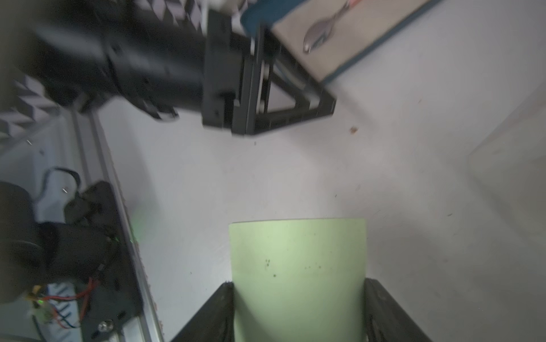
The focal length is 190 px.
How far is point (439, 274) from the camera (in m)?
0.193
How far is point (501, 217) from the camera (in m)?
0.198
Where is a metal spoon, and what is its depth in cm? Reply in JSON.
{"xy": [319, 31], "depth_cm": 29.8}
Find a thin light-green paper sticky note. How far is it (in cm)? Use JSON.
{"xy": [298, 261], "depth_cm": 7.0}
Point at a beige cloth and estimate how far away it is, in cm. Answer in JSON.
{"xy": [374, 16], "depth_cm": 29.8}
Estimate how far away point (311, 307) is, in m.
0.070
